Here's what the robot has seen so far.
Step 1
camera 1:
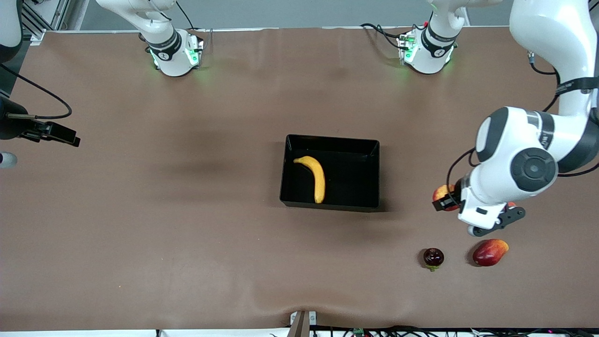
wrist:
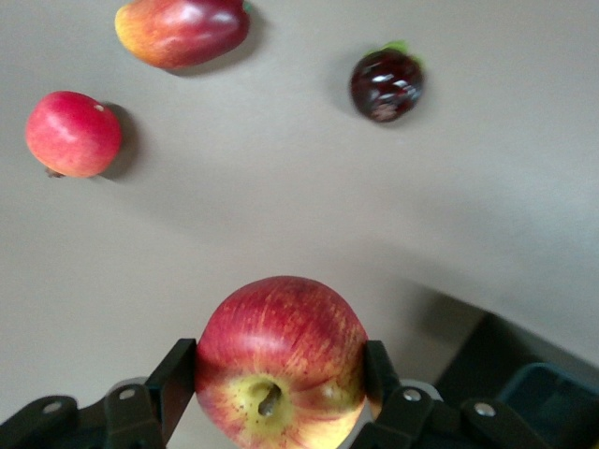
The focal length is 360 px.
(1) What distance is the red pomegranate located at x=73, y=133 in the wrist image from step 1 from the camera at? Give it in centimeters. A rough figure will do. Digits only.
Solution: 32
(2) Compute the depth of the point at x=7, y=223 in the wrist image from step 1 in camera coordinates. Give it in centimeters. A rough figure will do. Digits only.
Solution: 43
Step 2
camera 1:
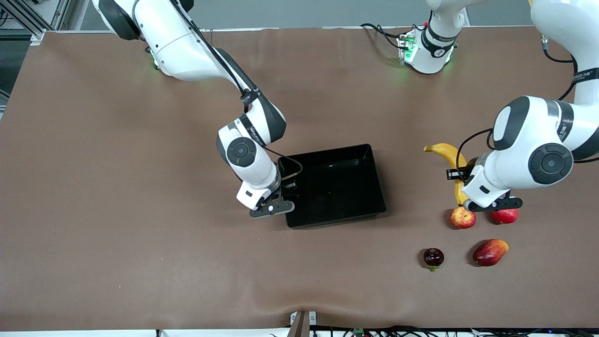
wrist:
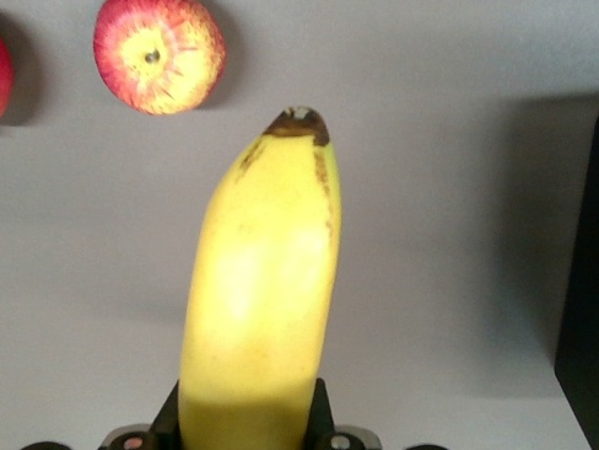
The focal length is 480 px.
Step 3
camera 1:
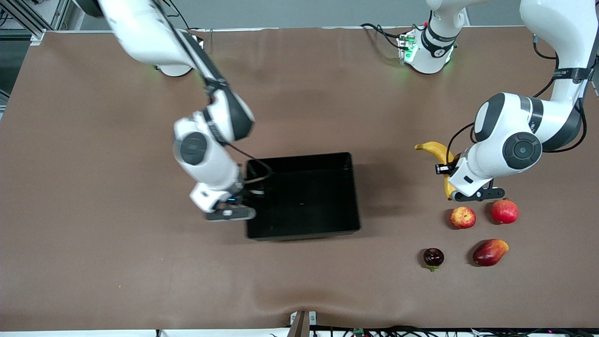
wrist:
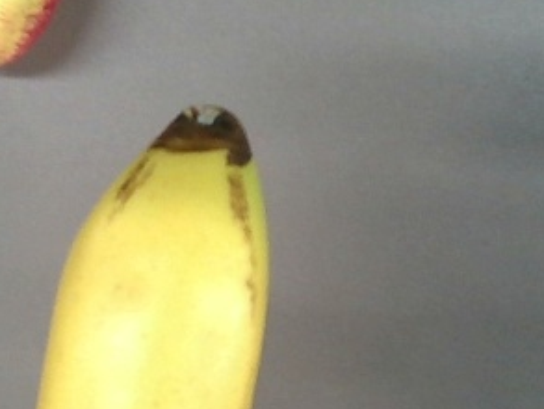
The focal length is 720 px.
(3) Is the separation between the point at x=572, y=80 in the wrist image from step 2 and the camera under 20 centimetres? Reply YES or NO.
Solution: NO
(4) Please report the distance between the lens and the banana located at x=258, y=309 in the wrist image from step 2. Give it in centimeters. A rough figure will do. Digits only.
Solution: 11
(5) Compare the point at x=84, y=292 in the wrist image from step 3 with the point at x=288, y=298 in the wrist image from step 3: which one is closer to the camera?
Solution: point at x=84, y=292 in the wrist image from step 3
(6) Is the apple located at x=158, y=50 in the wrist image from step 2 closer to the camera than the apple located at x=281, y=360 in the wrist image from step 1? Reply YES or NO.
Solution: NO
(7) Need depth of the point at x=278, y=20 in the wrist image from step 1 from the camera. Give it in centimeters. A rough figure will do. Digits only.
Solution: 34
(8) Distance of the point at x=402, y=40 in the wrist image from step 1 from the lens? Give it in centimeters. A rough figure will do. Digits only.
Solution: 33
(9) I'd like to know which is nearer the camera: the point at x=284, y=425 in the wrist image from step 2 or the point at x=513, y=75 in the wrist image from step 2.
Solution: point at x=284, y=425 in the wrist image from step 2
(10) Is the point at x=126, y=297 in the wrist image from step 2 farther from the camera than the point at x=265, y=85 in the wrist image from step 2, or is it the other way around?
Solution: point at x=126, y=297 in the wrist image from step 2
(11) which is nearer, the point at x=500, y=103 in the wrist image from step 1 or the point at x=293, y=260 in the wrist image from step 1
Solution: point at x=500, y=103 in the wrist image from step 1
